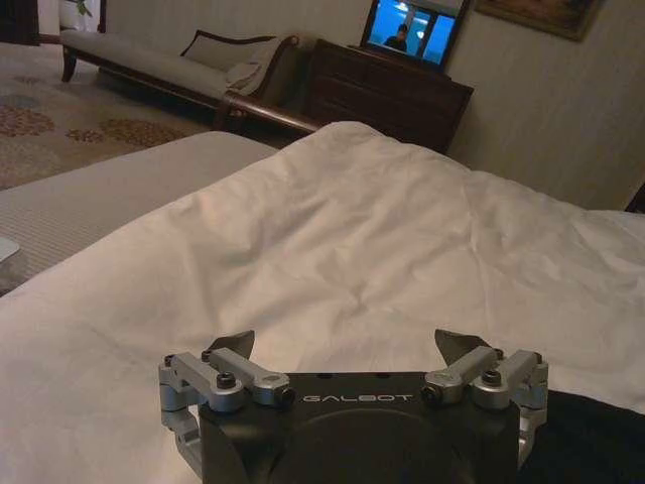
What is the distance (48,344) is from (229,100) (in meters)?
1.517

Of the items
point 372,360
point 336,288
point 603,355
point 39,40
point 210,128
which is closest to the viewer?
point 372,360

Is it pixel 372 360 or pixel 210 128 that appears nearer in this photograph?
pixel 372 360

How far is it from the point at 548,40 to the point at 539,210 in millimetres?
2479

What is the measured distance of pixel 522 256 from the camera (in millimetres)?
802

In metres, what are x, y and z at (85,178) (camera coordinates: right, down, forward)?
(-0.562, -0.157, 0.926)

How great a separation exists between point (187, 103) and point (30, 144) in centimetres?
170.8

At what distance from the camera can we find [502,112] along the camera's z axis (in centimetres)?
317.3

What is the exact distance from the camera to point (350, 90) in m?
2.910

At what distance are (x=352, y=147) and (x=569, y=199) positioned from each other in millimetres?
2823

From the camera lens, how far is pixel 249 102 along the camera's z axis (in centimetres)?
163.9

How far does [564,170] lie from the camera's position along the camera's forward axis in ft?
10.604

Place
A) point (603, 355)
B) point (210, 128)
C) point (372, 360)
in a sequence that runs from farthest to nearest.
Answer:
point (210, 128) → point (603, 355) → point (372, 360)

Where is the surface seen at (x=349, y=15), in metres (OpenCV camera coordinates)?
(0.196, -1.832, 3.144)

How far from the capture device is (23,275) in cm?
58.9

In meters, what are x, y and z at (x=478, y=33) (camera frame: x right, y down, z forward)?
(1.168, -1.614, 3.004)

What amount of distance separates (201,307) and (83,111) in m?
2.863

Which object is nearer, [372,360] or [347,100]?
[372,360]

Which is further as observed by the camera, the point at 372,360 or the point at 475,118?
the point at 475,118

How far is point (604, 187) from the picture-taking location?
10.538 ft

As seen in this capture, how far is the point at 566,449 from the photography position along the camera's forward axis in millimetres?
373

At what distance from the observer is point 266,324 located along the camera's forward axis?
0.414 m

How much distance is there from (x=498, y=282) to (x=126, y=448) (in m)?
0.561
